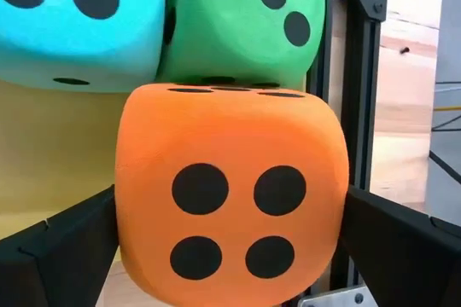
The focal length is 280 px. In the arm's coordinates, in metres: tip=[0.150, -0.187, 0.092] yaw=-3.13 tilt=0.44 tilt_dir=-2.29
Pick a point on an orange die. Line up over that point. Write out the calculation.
Orange die: pixel (228, 192)
Spot straight below the gripper: (236, 199)
Offset right in the picture: about -0.009 m
Offset up in the picture: about 0.006 m
Picture right, in the arm's axes = (cos(yaw), sin(yaw)) = (cos(-3.13), sin(-3.13)) = (-1.000, -0.012)
Picture up, in the arm's axes = (-sin(yaw), cos(yaw)) = (0.012, -1.000)
Move = offset right * picture right + offset up * picture up = -0.009 * (-1.000, -0.012) + 0.006 * (0.012, -1.000) = (0.009, -0.006) m
New position = tip + move = (0.150, -0.187) + (0.009, -0.006) = (0.159, -0.193) m
Length of the move = sqrt(0.009^2 + (-0.006)^2) = 0.011 m
Lined up before the move (within 0.02 m)? 0.011 < 0.02, so yes
